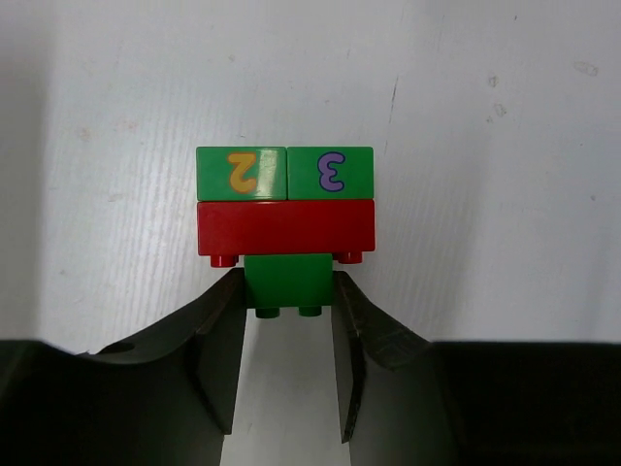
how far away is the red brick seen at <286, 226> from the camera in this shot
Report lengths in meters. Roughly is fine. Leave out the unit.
0.14
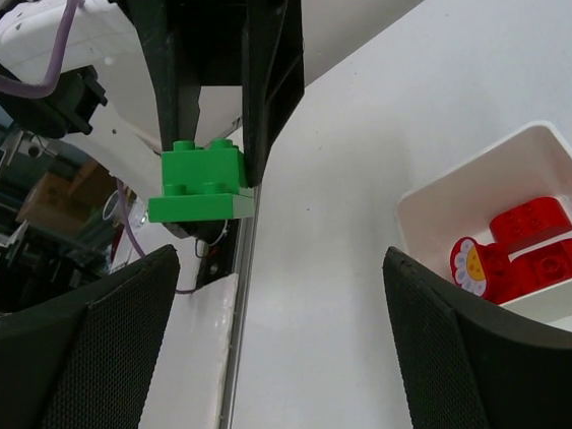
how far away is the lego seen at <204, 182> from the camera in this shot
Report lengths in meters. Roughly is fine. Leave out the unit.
0.16
